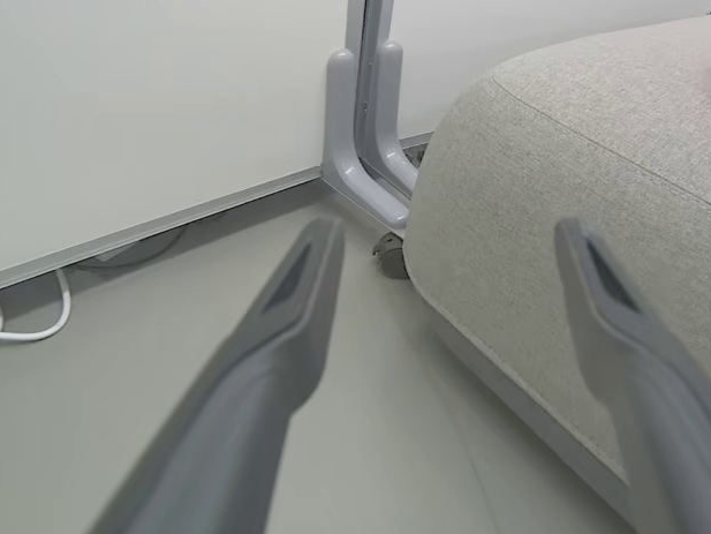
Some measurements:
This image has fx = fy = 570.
* **depth diff point (433,391) - point (346,501) (centimetres):** 8.3
* **depth diff point (74,348) - point (544,423) (centimetres):** 15.8
* **depth diff point (101,177) - point (538,523) (centimetres):** 9.2
